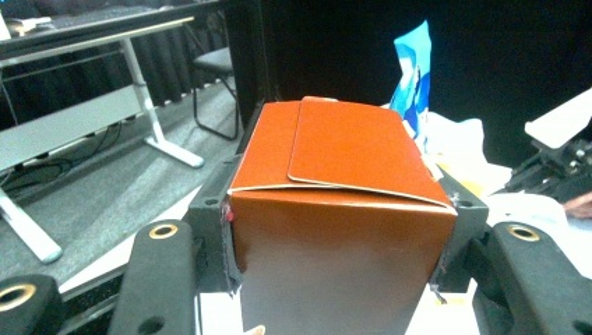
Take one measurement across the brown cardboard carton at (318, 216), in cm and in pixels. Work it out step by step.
Real span ≈ 5.3 cm
Endpoints: (235, 217), (454, 215)
Span in the image = √((454 − 235)² + (217 − 215)²) = 219 px
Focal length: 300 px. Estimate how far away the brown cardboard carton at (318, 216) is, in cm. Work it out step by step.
Depth = focal length × real span ÷ span in the image = 300 × 5.3 ÷ 219 = 7.3 cm
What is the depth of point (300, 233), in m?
0.077
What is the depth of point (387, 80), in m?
1.279
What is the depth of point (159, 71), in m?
2.196
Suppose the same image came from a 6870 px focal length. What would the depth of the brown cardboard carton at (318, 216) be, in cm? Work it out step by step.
Depth = focal length × real span ÷ span in the image = 6870 × 5.3 ÷ 219 = 166.3 cm
